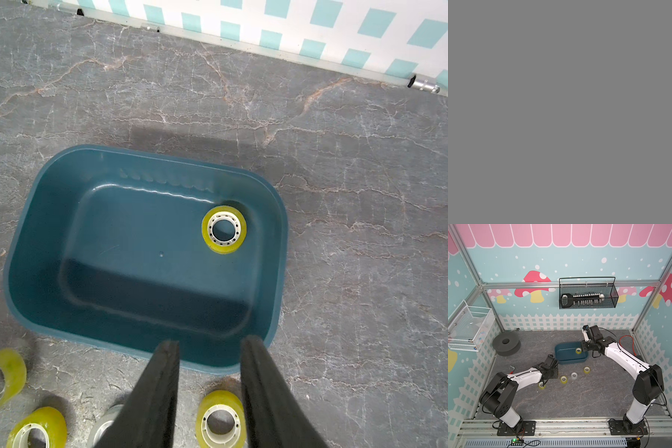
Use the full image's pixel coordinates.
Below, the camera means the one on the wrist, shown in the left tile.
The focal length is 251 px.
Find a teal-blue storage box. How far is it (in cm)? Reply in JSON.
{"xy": [42, 239], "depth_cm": 26.1}
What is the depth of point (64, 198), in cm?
28.5
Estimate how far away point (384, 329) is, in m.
0.260
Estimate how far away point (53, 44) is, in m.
0.368
